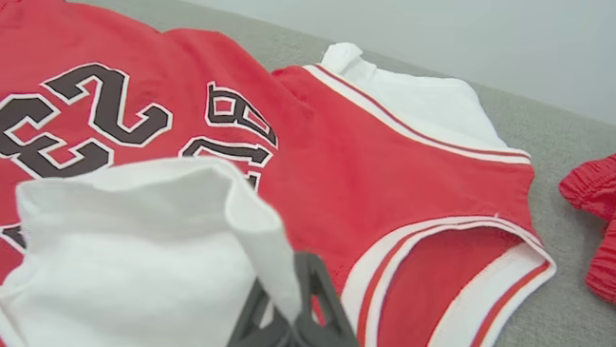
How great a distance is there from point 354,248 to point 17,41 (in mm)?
270

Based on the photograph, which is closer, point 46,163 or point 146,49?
point 46,163

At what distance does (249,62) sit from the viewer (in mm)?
284

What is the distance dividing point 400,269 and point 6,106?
22.1 cm

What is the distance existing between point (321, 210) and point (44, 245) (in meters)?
0.12

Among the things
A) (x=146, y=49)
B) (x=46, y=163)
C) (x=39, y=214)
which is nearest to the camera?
(x=39, y=214)

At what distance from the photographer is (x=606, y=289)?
0.21 meters

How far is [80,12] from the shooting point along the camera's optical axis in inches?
13.74

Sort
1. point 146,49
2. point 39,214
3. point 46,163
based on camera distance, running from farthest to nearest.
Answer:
1. point 146,49
2. point 46,163
3. point 39,214

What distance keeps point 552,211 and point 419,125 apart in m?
0.09

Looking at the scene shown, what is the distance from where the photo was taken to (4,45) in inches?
11.97

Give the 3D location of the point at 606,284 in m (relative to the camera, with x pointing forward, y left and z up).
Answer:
(0.206, -0.131, -0.049)

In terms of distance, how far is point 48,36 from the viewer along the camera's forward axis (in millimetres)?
319

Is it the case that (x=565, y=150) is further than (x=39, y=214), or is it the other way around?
(x=565, y=150)

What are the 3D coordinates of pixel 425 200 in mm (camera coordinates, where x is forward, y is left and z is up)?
(238, -59, -14)

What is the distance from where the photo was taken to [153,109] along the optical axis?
0.26 metres

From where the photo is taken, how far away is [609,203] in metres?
0.23

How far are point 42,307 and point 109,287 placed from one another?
0.082ft

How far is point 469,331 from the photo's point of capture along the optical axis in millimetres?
187

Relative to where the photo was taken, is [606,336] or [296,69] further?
[296,69]

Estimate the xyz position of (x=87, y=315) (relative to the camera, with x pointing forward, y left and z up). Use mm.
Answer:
(140, 70, -45)

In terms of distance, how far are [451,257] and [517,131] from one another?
15.0 centimetres

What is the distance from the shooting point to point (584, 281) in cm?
22.2
